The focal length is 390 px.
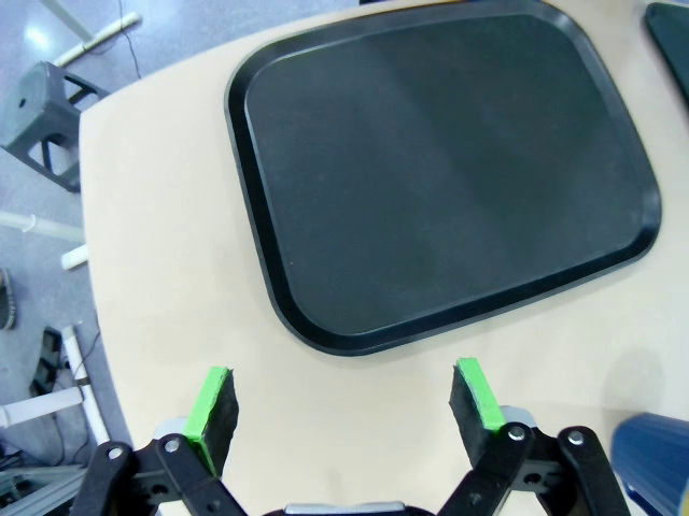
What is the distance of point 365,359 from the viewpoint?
277 millimetres

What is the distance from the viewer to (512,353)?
27.1 centimetres

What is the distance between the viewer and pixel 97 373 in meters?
1.162

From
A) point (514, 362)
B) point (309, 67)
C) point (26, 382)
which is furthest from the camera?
point (26, 382)

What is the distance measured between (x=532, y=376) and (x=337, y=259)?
0.175 meters

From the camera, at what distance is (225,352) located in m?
0.284

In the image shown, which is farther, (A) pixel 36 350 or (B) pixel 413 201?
(A) pixel 36 350

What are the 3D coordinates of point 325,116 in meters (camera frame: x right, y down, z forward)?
(-0.014, -0.116, 0.293)

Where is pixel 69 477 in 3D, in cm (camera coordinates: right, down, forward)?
(-104.2, 81.3, 105.3)

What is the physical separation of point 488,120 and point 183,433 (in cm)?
29.7

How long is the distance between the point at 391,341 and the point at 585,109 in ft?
0.870

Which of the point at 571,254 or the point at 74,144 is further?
the point at 74,144

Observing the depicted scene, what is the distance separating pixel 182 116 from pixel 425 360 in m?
0.285

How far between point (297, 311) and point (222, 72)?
219 mm

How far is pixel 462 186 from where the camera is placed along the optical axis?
28.2 centimetres

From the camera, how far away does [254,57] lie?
0.293 m

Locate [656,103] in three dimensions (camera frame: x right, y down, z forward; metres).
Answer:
(0.320, -0.164, 0.281)

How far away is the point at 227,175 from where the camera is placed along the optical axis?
29.7cm

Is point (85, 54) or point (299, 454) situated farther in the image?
point (85, 54)

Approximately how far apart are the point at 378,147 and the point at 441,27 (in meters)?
0.136

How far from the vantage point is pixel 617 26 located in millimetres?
290

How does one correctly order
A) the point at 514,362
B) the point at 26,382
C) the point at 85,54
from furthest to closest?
the point at 85,54 → the point at 26,382 → the point at 514,362

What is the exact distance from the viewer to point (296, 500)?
270mm
